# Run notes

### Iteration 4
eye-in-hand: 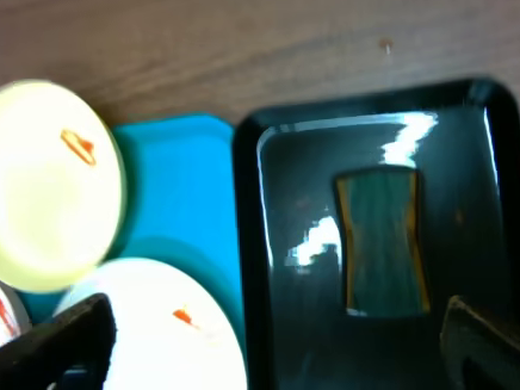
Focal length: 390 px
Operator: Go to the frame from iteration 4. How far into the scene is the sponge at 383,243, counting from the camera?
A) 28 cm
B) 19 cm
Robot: A

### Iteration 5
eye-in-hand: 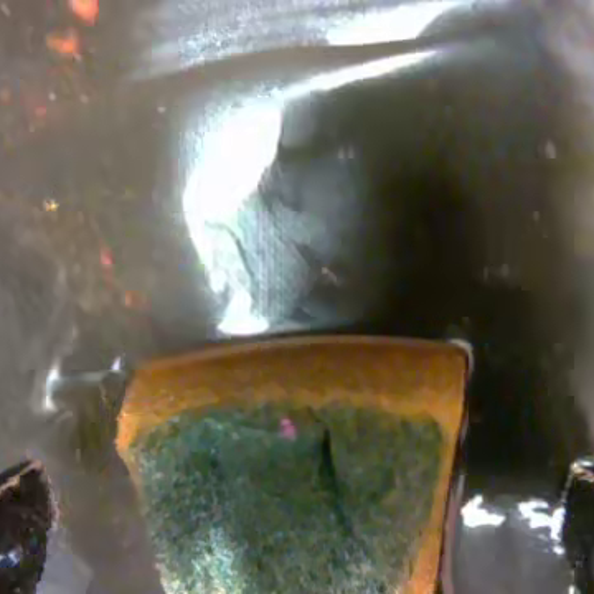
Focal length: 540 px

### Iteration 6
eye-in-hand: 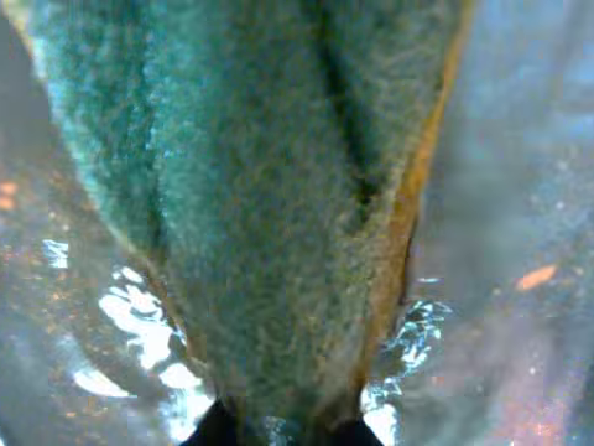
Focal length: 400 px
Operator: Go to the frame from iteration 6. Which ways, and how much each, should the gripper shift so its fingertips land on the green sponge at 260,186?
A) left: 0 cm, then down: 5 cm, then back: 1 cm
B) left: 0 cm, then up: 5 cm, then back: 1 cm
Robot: B
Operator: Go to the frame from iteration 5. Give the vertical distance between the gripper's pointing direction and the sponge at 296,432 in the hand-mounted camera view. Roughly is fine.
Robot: up: 2 cm

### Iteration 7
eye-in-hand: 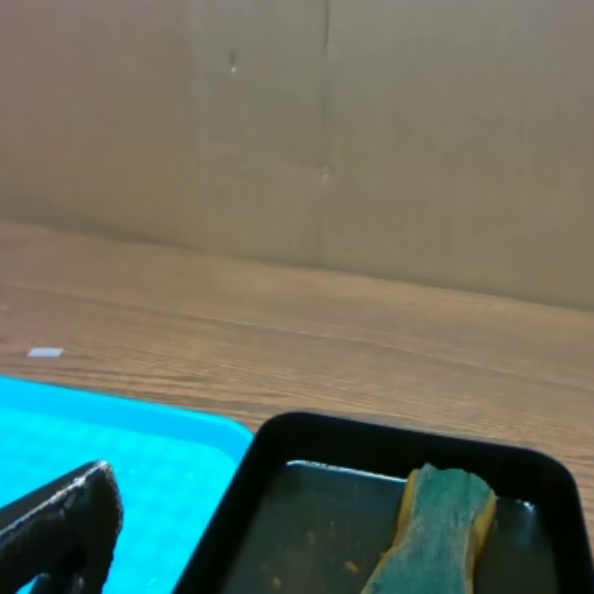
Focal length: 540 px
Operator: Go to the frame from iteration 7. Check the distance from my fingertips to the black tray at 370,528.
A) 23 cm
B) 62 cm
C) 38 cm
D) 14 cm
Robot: A
